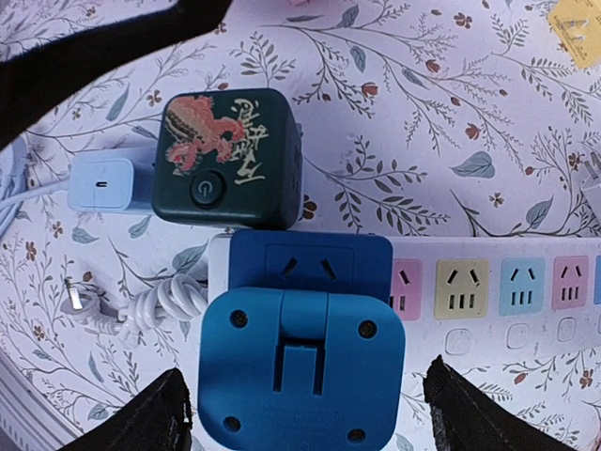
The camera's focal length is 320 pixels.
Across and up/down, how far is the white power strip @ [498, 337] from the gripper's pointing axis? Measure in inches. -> Aligning the claw with the white power strip @ [498, 337] in the gripper frame takes 4.5 in to the right and 1.6 in down.
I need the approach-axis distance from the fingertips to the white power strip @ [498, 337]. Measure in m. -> Still 0.050 m.
